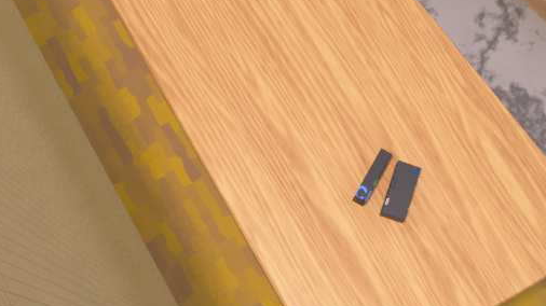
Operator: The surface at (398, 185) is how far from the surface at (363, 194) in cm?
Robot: roughly 4 cm
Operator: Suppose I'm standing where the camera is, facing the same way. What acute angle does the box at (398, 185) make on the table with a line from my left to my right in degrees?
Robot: roughly 71 deg
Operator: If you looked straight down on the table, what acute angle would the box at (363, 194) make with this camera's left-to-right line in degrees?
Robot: roughly 60 deg
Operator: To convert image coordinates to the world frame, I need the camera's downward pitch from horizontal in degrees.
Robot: roughly 75 deg
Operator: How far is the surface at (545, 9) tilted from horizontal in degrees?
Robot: roughly 90 deg
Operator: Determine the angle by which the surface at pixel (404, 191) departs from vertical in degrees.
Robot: roughly 90 deg
